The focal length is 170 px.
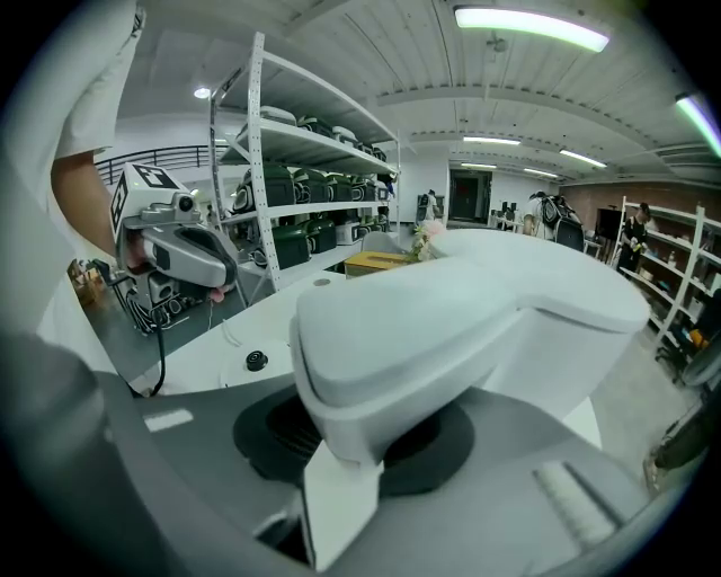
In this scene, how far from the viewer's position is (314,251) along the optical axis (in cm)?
131.6

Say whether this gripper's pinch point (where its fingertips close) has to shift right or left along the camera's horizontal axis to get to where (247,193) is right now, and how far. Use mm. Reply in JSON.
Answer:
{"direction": "left", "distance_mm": 570}

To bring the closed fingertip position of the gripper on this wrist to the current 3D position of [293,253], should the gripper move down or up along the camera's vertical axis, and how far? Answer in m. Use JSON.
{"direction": "up", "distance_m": 0.244}

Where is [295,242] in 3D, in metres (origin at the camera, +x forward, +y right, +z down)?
(1.031, -0.389, -0.254)

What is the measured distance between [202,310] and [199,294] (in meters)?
1.681

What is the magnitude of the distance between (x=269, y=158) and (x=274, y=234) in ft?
2.346

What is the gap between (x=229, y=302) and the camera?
1.403 metres

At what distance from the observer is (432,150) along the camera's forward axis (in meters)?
4.197

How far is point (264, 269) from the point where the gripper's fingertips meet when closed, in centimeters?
109.2

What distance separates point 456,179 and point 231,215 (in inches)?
263.20

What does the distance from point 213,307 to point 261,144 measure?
1.418m

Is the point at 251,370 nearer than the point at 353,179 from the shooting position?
Yes

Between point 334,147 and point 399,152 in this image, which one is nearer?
point 334,147

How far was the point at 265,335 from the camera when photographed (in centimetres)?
35.2

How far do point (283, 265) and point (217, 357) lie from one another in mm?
800

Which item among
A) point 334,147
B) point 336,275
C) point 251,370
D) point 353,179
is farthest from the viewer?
point 353,179

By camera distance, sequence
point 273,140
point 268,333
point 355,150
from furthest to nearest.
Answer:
point 355,150
point 273,140
point 268,333

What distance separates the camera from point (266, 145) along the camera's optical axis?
2.625 feet

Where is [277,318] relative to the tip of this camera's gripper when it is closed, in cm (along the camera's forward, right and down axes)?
(30.2, -19.6, 3.8)

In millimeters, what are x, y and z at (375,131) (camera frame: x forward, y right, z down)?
(1524, 205, -1685)

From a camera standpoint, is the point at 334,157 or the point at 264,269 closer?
the point at 264,269

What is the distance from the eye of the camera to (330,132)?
3.527 ft

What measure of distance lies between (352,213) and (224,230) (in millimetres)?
1128

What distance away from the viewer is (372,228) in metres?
1.812

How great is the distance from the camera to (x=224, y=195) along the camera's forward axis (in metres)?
4.731

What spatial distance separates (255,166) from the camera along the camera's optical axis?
23.17 inches

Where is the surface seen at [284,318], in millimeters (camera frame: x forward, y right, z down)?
(410, -185, 90)
